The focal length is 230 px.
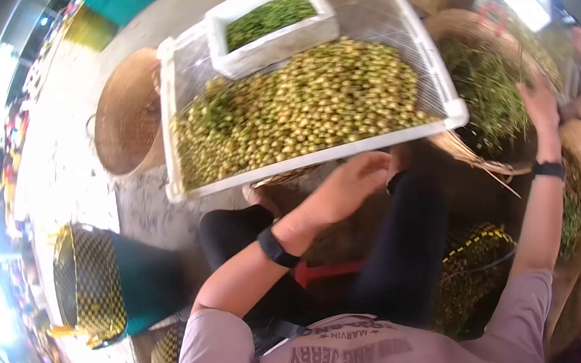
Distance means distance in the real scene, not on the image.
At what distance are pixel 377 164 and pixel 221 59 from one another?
1.503ft

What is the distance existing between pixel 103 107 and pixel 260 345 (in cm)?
135.0

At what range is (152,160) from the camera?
77.2 cm

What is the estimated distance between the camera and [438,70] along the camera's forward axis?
417 mm

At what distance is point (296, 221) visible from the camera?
0.947 feet

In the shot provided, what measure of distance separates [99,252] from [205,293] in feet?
2.583

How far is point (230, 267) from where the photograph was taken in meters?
0.302

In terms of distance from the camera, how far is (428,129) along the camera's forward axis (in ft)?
1.423

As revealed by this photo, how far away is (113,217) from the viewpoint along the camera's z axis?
4.848 feet

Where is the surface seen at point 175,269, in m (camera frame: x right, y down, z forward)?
(-0.723, 0.547, 1.214)

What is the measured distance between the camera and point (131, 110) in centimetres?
107.2

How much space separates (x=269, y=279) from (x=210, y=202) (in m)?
0.916

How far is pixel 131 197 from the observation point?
1421 millimetres

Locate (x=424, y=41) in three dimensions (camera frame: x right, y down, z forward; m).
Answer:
(0.342, -0.359, 0.427)

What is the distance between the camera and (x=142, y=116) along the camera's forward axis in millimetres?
1181

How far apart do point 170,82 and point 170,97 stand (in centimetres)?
5.8

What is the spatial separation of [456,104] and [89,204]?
2.758 metres

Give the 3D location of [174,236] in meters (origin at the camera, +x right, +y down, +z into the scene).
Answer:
(-0.706, 0.335, 1.222)
